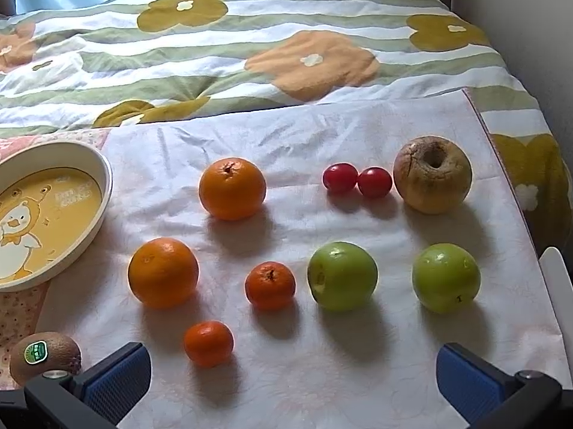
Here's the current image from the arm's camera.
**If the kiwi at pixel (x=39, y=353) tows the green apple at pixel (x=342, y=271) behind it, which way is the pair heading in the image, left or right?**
Left.

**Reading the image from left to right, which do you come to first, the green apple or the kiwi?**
The kiwi.

